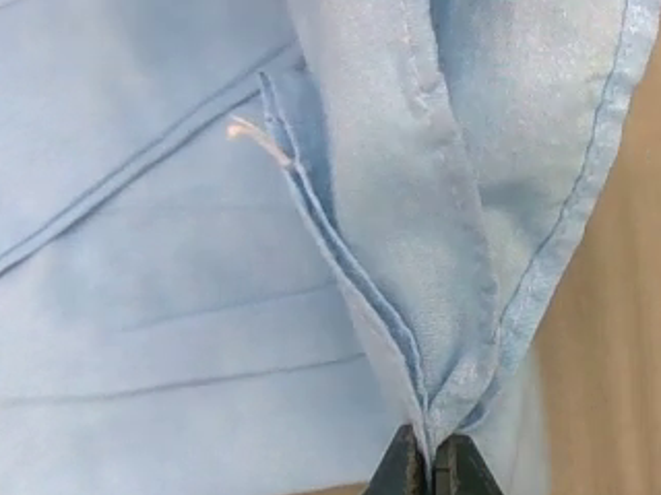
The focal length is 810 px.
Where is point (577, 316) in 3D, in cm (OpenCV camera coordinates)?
(7.0, 1.9, 22.4)

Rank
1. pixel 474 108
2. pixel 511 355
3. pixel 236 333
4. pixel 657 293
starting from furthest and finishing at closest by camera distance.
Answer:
1. pixel 236 333
2. pixel 657 293
3. pixel 474 108
4. pixel 511 355

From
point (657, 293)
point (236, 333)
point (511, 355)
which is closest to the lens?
point (511, 355)

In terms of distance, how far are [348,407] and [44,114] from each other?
0.394 feet

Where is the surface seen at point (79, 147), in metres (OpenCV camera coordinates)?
(-0.071, -0.028, 0.250)

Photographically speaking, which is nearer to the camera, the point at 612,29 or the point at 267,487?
the point at 612,29

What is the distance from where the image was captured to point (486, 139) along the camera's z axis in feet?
0.604

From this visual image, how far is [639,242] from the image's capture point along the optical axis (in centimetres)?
22.0

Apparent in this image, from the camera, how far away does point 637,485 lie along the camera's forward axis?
22.0cm

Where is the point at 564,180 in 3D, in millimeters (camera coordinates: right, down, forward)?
(55, -16, 187)

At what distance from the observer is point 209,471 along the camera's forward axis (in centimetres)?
25.1

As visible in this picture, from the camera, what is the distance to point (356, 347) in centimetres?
23.9

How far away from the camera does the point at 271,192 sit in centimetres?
24.5

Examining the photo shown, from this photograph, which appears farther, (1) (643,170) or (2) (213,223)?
(2) (213,223)

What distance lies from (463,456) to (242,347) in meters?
0.131

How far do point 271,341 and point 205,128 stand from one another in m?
0.064

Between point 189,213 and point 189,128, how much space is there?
0.080ft

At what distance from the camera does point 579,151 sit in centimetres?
18.8

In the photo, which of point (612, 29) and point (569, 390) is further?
point (569, 390)

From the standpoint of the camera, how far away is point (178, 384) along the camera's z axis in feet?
0.830

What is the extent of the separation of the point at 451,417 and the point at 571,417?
9.4 cm

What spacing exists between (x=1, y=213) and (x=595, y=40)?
17.3 centimetres

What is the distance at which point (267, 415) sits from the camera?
247 mm
